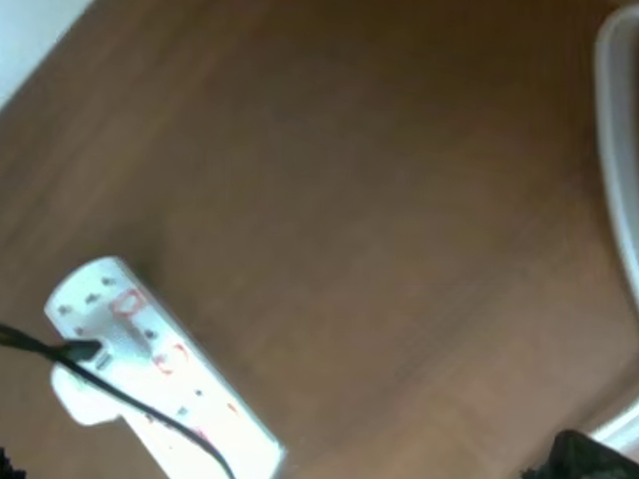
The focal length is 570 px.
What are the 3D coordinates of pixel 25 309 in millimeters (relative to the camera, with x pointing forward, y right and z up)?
(456, -244, -58)

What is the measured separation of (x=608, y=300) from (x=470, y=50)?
19.3cm

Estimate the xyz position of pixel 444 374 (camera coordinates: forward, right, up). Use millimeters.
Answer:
(371, 79, -86)

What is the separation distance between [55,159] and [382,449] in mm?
358

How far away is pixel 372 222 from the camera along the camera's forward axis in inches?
15.89

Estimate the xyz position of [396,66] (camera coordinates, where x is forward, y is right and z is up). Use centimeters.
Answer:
(42.6, 5.6, 12.7)

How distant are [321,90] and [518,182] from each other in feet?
0.52

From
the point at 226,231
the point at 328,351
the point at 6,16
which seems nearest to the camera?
the point at 328,351

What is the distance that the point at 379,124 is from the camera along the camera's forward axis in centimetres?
41.9

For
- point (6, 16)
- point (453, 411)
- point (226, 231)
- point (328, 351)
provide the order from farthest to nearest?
1. point (6, 16)
2. point (226, 231)
3. point (328, 351)
4. point (453, 411)

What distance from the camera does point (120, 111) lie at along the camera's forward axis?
477 mm

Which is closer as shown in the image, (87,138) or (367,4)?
(367,4)

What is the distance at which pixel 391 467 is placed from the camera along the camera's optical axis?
366 millimetres

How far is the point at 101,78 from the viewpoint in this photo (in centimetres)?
48.9

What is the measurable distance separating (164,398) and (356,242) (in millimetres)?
171

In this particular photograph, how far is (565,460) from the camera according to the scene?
0.09m

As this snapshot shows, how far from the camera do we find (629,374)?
34.8 centimetres

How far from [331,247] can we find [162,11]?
264 mm

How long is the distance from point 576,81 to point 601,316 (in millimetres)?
155

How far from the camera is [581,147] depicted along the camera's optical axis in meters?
0.38

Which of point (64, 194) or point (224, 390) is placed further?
point (64, 194)

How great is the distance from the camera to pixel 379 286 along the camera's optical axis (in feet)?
1.29

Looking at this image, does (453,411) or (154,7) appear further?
(154,7)
